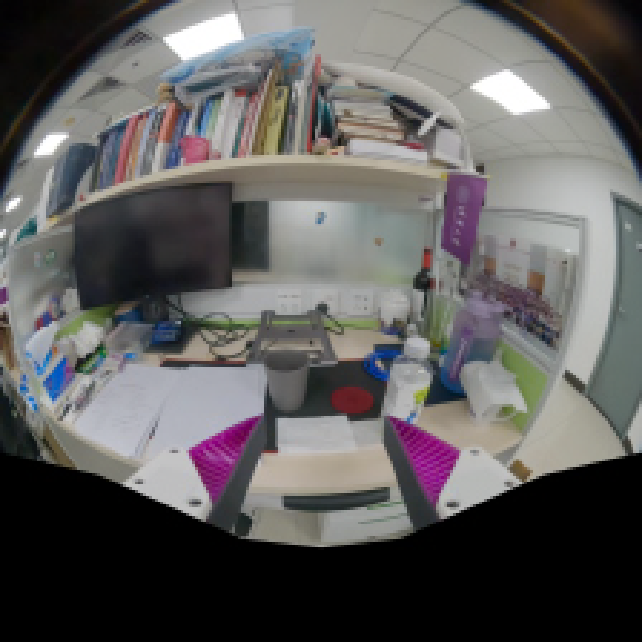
Report the depth value at the point at column 159, row 468. No need to be exact.
3 inches
Guess how far the point at column 219, row 491 is from the lens. No need to be exact.
3 inches
In terms of distance to the camera, which is greater: the point at column 336, row 428 or the point at column 308, row 167?
The point at column 308, row 167
